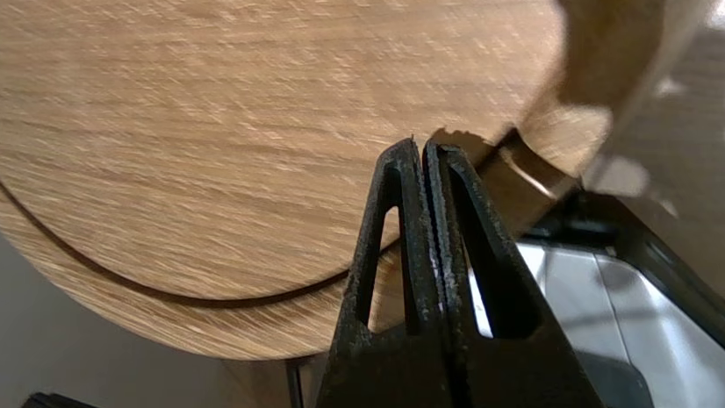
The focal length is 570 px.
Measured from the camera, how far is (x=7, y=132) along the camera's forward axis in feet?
0.906

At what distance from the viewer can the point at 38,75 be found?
0.250 meters

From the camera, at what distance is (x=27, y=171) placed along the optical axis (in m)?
0.275

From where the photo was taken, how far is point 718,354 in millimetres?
470

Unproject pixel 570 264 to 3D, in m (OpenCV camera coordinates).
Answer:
(0.185, 0.054, 0.504)

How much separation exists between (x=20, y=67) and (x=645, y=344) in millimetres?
500

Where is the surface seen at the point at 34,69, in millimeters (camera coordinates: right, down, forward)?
(-148, -61, 250)

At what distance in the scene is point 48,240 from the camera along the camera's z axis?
0.272 metres

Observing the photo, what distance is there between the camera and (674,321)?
47.3 cm

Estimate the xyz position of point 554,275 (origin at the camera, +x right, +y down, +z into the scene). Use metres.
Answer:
(0.174, 0.064, 0.514)

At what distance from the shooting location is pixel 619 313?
491 mm

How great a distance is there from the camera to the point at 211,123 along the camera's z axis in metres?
0.201

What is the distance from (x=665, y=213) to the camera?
2.265 ft
